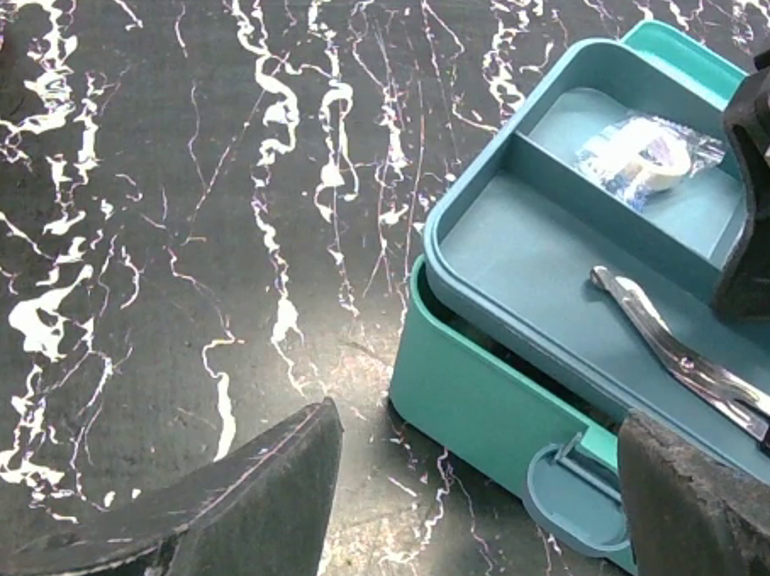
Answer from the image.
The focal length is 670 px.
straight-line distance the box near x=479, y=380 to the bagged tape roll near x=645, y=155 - 12 cm
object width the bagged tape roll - 4 cm
